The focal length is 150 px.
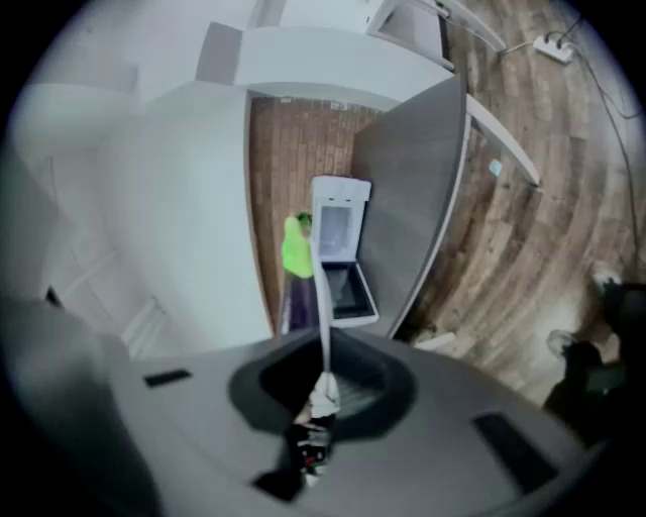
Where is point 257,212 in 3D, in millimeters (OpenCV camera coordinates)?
(-481, -306, 1008)

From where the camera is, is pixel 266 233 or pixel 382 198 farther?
pixel 266 233

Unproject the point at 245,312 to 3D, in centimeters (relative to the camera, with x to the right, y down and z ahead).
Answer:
(-75.9, 54.2, 130.1)

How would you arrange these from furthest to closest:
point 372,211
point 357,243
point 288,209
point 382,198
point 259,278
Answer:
point 259,278
point 288,209
point 357,243
point 372,211
point 382,198

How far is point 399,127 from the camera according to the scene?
0.383 m

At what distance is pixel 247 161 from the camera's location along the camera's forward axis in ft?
2.544

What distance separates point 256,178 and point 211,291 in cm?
103.2

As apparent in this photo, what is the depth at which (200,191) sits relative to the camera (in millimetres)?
759

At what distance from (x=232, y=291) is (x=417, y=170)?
1430 millimetres

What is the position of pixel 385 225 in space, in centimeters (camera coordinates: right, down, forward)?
(22.2, -11.2, 54.0)

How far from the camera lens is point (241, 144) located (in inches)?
26.60

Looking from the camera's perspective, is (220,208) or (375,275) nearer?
(375,275)

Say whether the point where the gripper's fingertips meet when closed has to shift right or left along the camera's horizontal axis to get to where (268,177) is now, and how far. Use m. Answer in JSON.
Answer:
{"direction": "left", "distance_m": 0.365}

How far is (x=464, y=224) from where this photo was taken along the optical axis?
2.605 feet

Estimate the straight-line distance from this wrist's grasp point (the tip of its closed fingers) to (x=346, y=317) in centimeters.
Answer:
49.4

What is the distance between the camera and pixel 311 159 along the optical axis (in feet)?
2.875

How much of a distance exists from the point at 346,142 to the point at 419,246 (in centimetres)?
85.3

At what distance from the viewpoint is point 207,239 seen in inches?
36.26

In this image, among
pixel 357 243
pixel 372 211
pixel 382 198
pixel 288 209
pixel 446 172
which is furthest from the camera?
pixel 288 209

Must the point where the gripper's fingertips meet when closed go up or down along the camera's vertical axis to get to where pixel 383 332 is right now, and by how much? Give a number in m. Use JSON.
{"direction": "down", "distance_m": 0.242}

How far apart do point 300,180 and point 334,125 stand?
1.367ft

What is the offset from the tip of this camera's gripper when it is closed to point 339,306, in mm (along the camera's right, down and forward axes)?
(64, 155, 496)

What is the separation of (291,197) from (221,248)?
0.620 meters

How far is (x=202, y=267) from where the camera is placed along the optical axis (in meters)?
1.022

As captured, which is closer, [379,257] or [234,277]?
[379,257]

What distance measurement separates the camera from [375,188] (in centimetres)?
59.3

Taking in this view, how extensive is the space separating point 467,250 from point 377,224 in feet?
2.443
